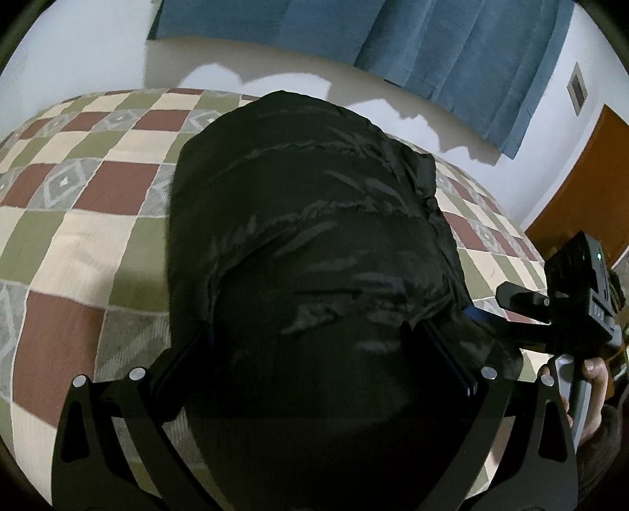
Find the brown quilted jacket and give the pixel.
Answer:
No brown quilted jacket visible.
Could you estimate how far the black quilted puffer jacket at pixel 307,244 is from the camera (cm)? No need to be exact. Leave out the unit.
Answer:
11
At what distance from the camera does pixel 166,186 appear (cm)? No need to be exact. Leave out the unit.
Answer:
24
